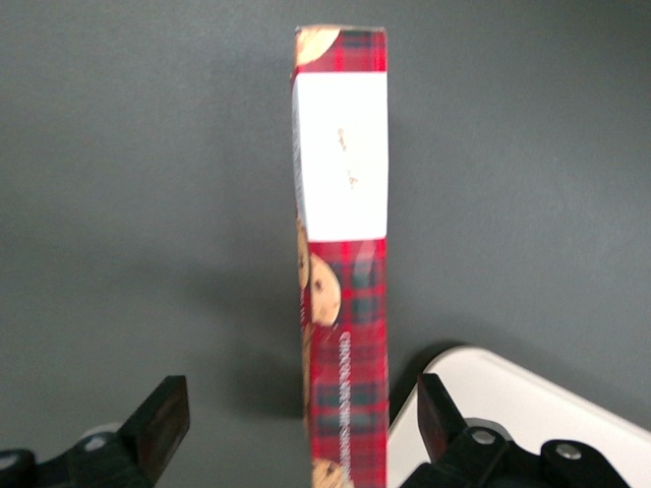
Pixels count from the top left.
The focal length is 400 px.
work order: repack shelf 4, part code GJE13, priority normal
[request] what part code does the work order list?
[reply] the part code listed is GJE13.
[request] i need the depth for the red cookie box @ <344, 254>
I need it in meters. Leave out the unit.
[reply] 0.182
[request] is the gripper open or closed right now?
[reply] the gripper is open.
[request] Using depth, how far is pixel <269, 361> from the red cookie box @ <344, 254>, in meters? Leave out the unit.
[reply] 0.134
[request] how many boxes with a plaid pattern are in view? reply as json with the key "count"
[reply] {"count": 1}
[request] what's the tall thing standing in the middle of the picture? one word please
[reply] box
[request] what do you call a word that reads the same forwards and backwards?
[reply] a palindrome
